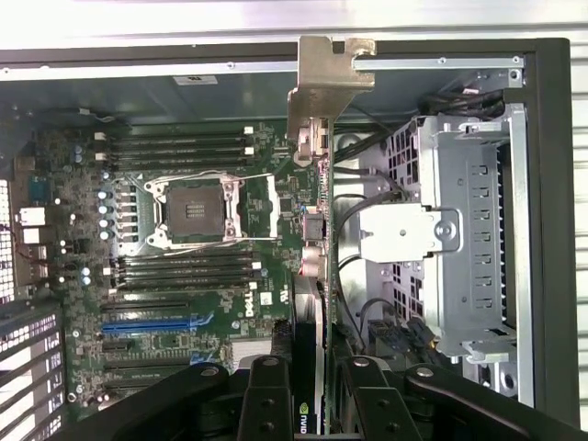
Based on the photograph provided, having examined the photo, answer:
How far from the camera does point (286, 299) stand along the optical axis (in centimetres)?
38.0

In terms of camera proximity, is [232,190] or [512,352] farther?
[232,190]

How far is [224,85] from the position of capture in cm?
27.3

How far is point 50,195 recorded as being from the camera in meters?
0.368

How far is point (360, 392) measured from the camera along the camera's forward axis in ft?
0.287

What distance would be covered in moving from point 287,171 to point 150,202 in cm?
14.5

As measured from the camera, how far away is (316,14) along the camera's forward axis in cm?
38.7

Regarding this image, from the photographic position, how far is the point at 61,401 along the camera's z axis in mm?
365

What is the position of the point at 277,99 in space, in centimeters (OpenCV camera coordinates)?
(-1.4, -10.7, 30.8)

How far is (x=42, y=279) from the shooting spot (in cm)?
36.1

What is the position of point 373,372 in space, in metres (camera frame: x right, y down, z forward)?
(0.022, 0.041, 0.100)

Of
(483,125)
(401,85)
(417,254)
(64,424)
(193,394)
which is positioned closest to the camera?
(193,394)

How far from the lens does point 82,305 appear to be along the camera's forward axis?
37.2 cm

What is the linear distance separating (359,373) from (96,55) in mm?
238

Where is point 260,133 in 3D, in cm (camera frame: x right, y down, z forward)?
(-3.4, -9.5, 37.6)

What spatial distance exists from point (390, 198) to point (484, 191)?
3.06 inches

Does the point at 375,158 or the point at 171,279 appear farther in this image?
the point at 375,158

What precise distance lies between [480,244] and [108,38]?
0.423 m

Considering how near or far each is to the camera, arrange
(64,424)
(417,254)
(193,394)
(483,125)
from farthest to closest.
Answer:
(64,424)
(417,254)
(483,125)
(193,394)

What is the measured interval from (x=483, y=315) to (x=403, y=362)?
7.9 centimetres

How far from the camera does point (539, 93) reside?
0.776ft

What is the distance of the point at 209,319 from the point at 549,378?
0.942ft

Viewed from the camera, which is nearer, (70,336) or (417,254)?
(417,254)
